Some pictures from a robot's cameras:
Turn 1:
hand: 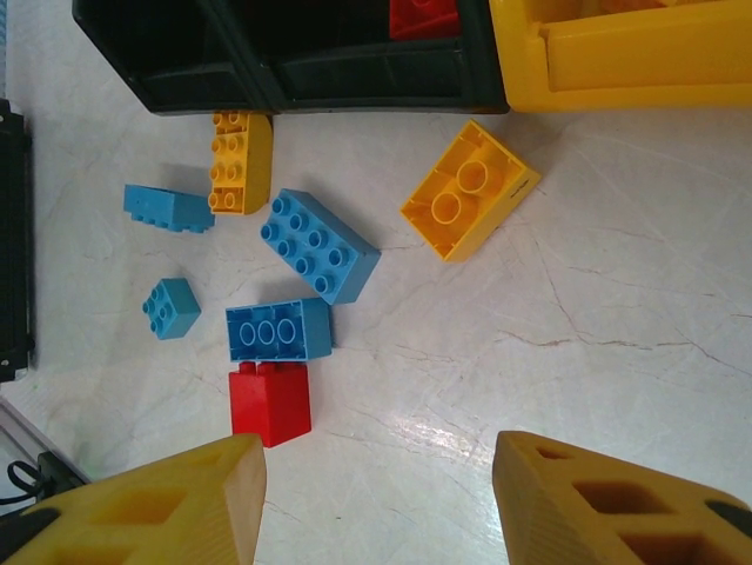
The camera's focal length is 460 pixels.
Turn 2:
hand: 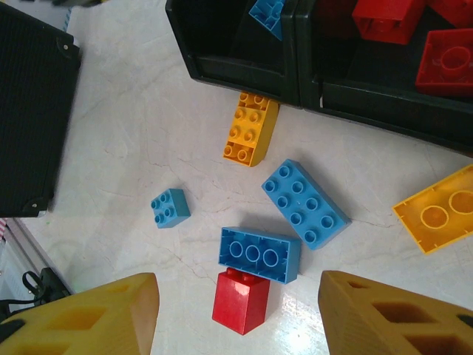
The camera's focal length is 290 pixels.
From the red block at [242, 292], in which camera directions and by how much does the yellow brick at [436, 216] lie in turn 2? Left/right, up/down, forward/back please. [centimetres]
11 to the right, 7 up, 6 back
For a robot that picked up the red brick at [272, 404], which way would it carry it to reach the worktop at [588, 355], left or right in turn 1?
right
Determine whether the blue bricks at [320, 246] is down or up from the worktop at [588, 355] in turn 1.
up
